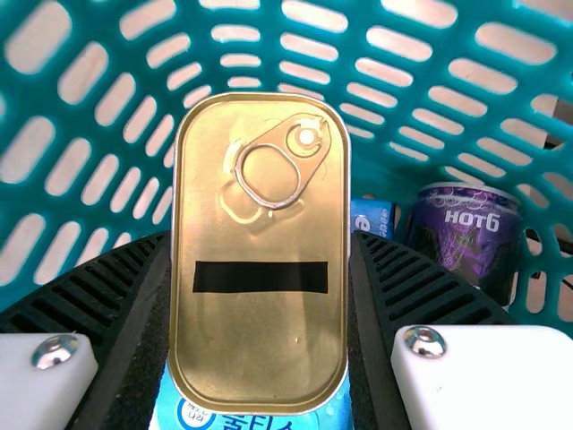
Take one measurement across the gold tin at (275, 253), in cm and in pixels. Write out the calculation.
Physical span ≈ 5.7 cm
Edges: (172, 251), (348, 255)
Apparent span = √((348 - 172)² + (255 - 251)²) = 176 px
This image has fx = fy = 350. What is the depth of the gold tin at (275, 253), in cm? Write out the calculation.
Depth = focal length · physical span / apparent span = 350 · 5.7 / 176 = 11.3 cm
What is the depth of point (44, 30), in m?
0.09
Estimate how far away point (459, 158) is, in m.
0.18
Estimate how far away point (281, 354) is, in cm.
11.2
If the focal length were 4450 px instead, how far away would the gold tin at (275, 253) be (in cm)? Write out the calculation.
Depth = focal length · physical span / apparent span = 4450 · 5.7 / 176 = 144.1 cm
